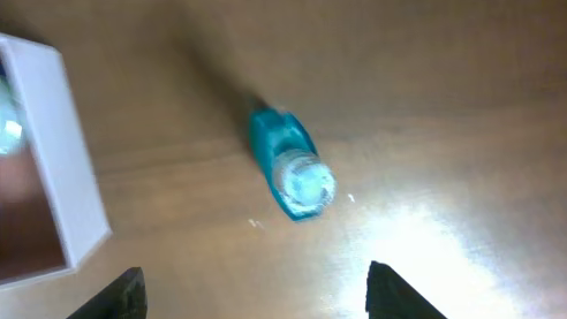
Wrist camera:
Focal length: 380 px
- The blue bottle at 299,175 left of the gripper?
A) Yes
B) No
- B
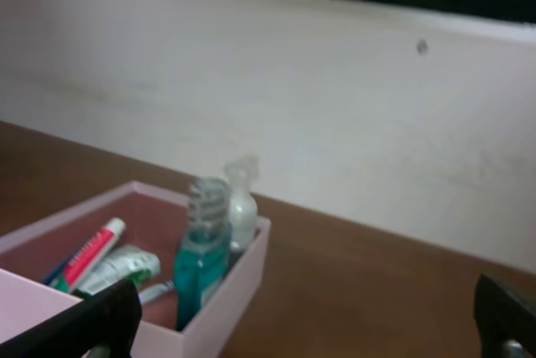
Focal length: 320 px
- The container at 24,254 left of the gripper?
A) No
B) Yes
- B
